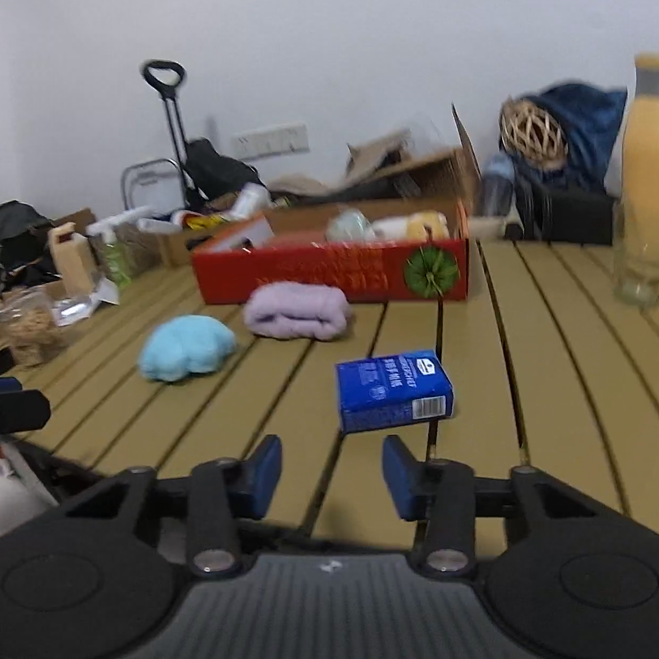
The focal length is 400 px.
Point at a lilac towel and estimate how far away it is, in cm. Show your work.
Pixel: (279, 310)
Edge pixels: (244, 308), (349, 312)
Size in pixels = sqrt((349 - 244)**2 + (312 - 308)**2) = 105 px
True size ~ 10.5 cm
Depth = focal length * true size / size in pixels = 400 * 10.5 / 105 = 40.0 cm
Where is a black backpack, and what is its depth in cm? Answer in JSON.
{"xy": [13, 231], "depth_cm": 119.3}
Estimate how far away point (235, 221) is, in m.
0.63
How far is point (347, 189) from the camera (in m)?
0.68
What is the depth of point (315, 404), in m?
0.29
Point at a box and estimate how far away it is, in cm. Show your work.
Pixel: (407, 388)
Edge pixels: (339, 399), (450, 382)
Size in pixels = sqrt((450 - 339)**2 + (399 - 382)**2) = 112 px
True size ~ 7.2 cm
Depth = focal length * true size / size in pixels = 400 * 7.2 / 112 = 25.7 cm
